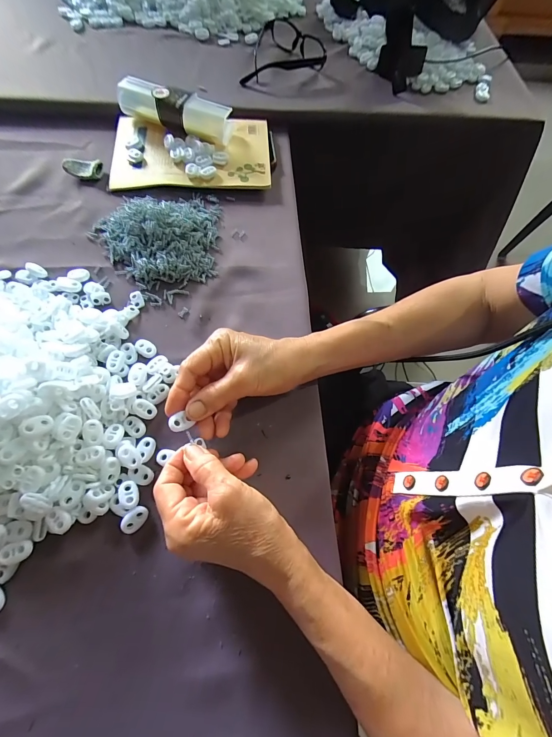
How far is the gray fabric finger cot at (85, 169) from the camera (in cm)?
41.2
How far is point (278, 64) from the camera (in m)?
0.50
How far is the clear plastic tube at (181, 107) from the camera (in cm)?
42.4
